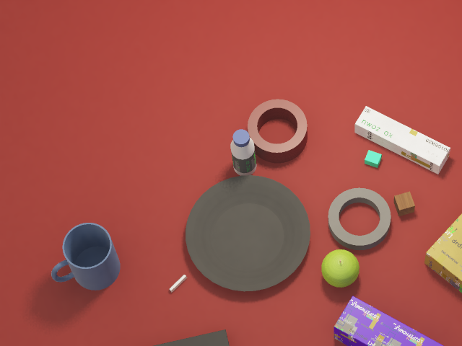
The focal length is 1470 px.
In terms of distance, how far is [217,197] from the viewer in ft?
9.002

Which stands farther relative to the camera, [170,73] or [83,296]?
[170,73]

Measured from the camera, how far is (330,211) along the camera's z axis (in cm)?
270.7

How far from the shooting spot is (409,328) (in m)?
2.562

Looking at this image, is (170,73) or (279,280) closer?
(279,280)

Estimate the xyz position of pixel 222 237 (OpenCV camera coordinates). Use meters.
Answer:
(-0.015, 0.120, 2.722)

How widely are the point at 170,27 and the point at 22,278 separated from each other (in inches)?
23.15

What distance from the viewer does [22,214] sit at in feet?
9.094

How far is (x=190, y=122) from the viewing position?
2828 millimetres

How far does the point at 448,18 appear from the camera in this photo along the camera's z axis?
2.885 metres

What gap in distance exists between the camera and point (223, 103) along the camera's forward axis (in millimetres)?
2840

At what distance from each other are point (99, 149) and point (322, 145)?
0.426 metres

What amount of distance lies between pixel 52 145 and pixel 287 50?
49.5 cm

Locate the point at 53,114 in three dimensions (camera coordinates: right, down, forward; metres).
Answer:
(-0.346, -0.113, 2.854)

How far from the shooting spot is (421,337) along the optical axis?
8.377ft

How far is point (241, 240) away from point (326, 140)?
259mm
